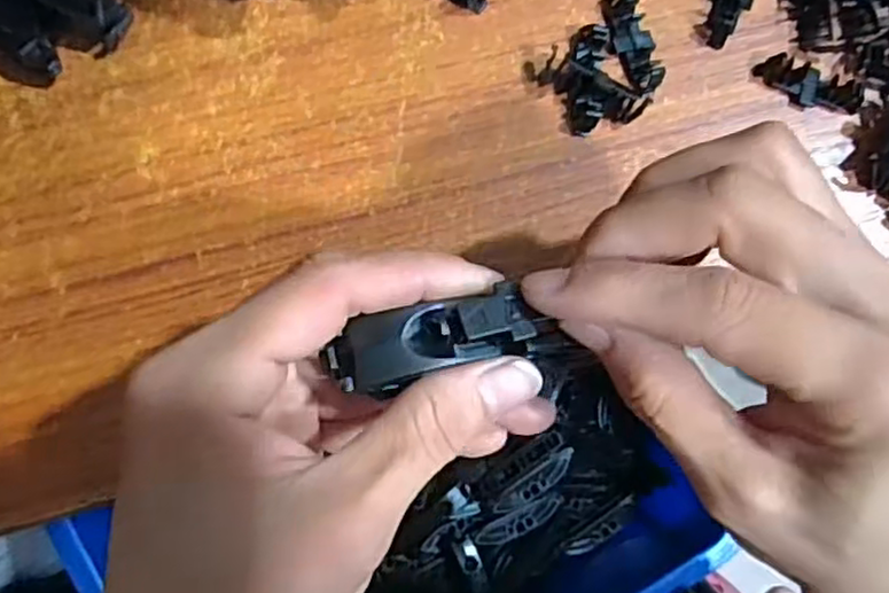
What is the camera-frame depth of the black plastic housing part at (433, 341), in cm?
17.4
